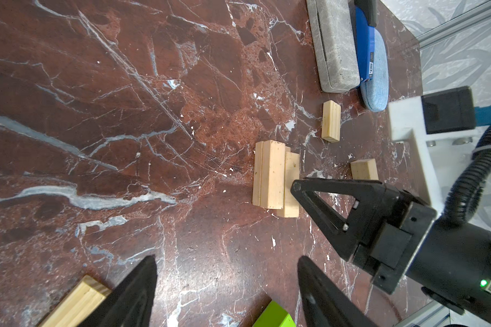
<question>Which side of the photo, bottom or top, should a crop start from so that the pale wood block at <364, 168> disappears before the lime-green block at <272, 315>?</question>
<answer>top</answer>
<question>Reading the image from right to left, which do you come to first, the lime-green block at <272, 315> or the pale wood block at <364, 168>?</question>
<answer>the pale wood block</answer>
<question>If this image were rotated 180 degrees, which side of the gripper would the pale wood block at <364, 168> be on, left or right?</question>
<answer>left</answer>
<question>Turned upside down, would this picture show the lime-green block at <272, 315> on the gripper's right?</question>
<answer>no</answer>
